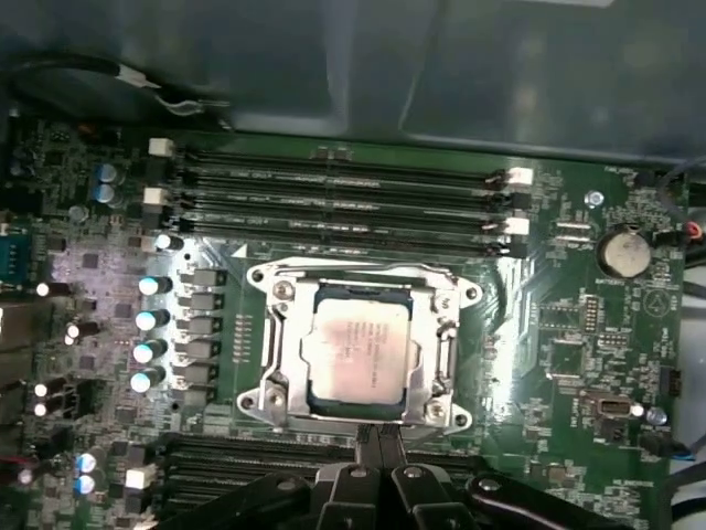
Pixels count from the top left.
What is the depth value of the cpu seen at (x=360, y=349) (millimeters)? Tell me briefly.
It's roughly 186 mm from the lens.

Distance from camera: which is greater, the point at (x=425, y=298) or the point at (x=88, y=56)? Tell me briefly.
My answer is the point at (x=425, y=298).

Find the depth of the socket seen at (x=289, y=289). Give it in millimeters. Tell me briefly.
I'd estimate 187 mm.

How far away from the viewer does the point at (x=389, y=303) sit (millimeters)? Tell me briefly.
That's 187 mm.

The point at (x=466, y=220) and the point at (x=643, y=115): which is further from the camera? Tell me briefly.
The point at (x=466, y=220) is the more distant one.

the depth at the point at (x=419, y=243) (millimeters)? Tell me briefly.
It's about 193 mm away.

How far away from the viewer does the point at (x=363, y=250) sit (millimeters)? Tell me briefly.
193 mm or so.

